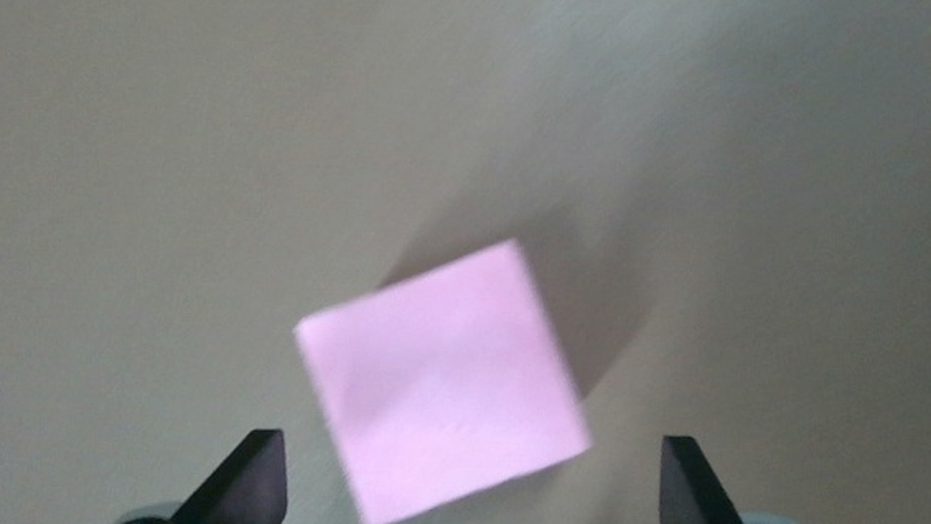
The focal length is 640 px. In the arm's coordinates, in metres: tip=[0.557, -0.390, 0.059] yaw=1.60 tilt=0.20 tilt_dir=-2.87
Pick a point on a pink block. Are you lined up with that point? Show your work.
Pink block: pixel (445, 383)
Where the gripper would land: (476, 462)
Gap right in the image ≈ -0.008 m
Gap up in the image ≈ 0.021 m
Image right, in the arm's axes = (cos(yaw), sin(yaw)) = (cos(1.60), sin(1.60)) = (-0.029, 1.000)
Image up, in the arm's axes = (-sin(yaw), cos(yaw)) = (-1.000, -0.029)
Move = gap right · image right + gap up · image up = -0.008 · (-0.029, 1.000) + 0.021 · (-1.000, -0.029) = (-0.021, -0.009) m
Target = tip + move = (0.557, -0.390) + (-0.021, -0.009) = (0.536, -0.399) m
Distance to move = √((-0.021)² + (-0.009)²) = 0.023 m
Lined up (within 0.02 m)? 0.023 ≥ 0.02, so no
